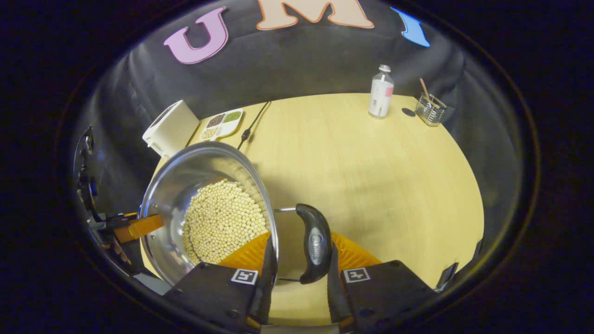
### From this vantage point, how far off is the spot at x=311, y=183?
31.0 centimeters

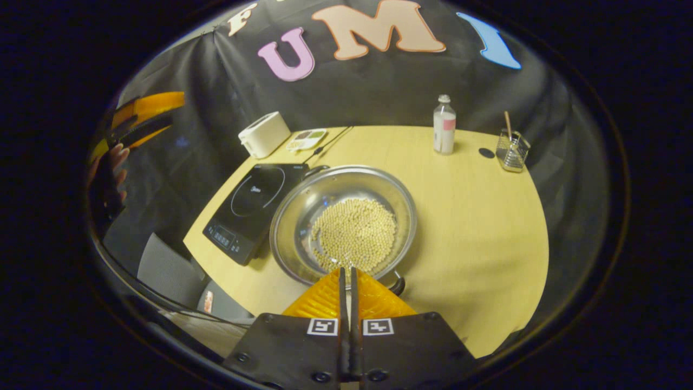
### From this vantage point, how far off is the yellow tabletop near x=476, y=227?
27.1 centimeters

